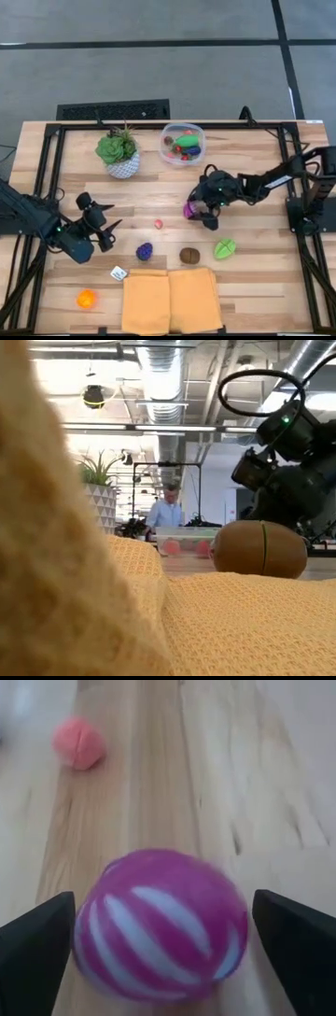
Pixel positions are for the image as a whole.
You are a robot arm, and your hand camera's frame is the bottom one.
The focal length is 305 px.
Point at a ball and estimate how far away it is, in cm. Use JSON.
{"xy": [160, 924], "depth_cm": 8.1}
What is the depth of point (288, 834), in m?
0.13
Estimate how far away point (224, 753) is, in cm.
16.5
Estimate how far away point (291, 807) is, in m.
0.14
